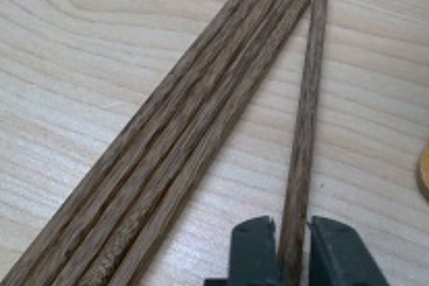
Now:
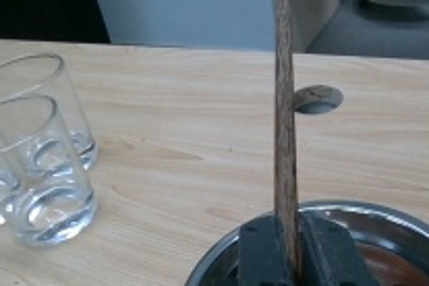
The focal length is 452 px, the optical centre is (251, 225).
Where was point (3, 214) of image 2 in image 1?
out of view
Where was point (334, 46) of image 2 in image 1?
out of view
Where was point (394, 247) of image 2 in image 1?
out of view
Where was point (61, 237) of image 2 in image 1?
out of view
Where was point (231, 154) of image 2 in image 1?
out of view
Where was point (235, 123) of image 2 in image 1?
out of view
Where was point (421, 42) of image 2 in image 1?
out of view
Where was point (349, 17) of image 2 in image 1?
out of view
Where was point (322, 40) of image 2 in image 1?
out of view
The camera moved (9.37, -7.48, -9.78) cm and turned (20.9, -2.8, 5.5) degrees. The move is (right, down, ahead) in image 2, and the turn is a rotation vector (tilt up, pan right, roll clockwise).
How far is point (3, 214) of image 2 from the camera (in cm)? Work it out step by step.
Same point in image 1: out of view, so can't triangulate
Depth by eye ≈ 30.7 cm
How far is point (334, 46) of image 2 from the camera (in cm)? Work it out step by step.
Same point in image 1: out of view, so can't triangulate
Depth by eye ≈ 173.6 cm
